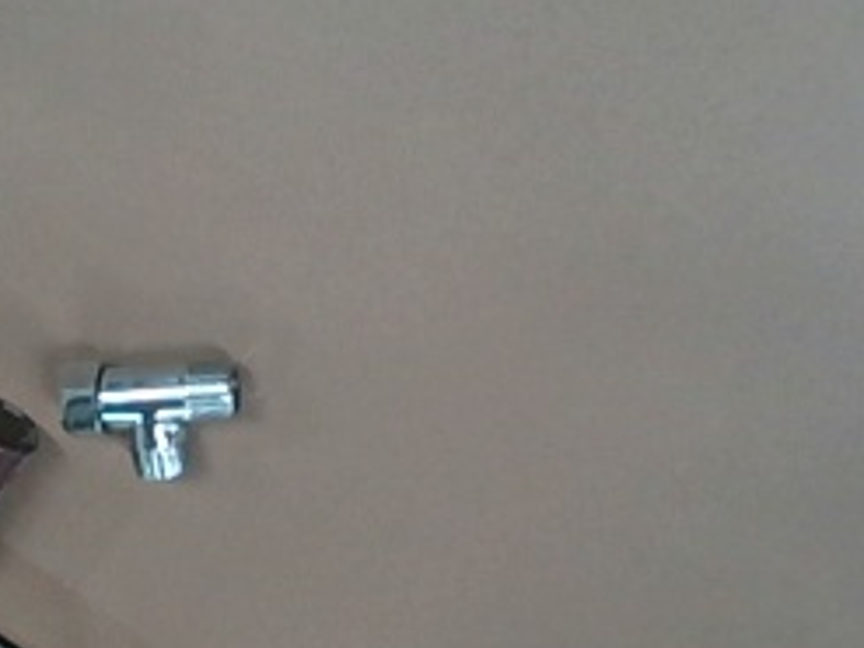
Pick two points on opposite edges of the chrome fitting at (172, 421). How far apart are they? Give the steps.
Actual size ≈ 5.6 cm
Endpoints: (65, 427), (232, 418)
Size in the image = sqrt((232 - 65)^2 + (427 - 418)^2) = 167 px
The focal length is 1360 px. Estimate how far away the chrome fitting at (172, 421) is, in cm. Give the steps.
Distance from the camera = focal length * actual size / size in the image = 1360 * 5.6 / 167 = 45.6 cm
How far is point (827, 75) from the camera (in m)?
0.391
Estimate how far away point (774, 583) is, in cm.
44.6
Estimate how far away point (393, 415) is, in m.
0.450
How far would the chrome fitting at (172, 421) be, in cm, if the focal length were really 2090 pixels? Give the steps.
Distance from the camera = focal length * actual size / size in the image = 2090 * 5.6 / 167 = 70.1 cm
